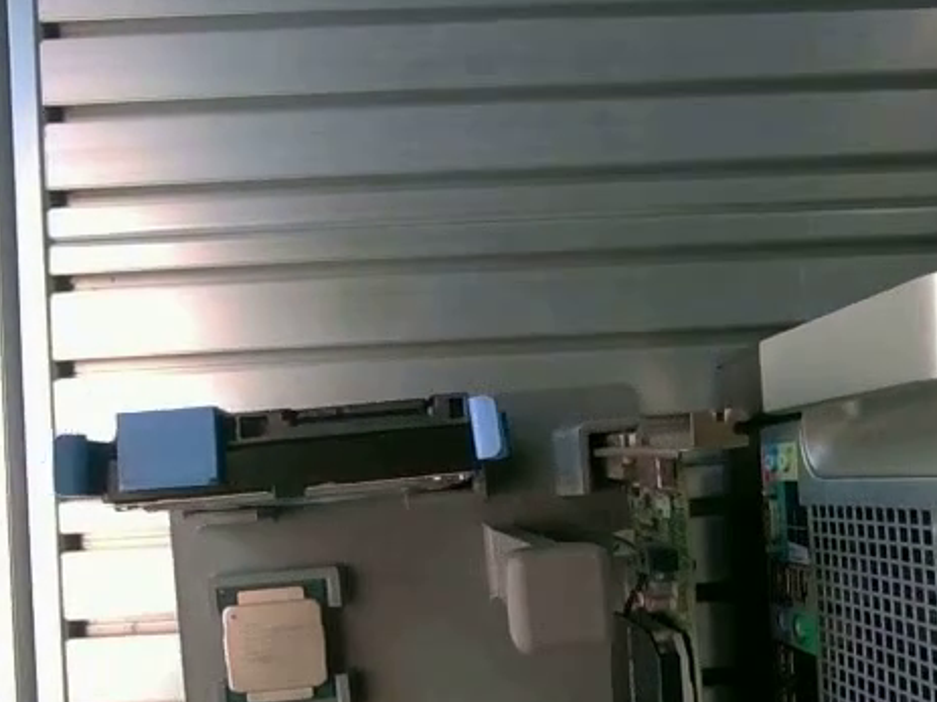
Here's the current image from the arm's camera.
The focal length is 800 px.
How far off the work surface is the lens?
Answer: Approximately 36.8 centimeters
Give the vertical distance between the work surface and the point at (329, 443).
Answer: Approximately 15.4 centimeters
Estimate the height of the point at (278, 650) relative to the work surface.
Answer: Approximately 2.0 centimeters
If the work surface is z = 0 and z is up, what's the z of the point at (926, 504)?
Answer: Approximately 12.9 centimeters
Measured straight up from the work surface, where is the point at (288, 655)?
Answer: Approximately 2.0 centimeters
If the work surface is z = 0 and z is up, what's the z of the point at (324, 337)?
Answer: Approximately 0.0 centimeters
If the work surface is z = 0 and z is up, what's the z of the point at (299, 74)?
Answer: Approximately 0.0 centimeters
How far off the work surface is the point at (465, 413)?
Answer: Approximately 15.3 centimeters
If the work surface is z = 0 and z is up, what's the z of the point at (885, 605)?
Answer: Approximately 10.0 centimeters
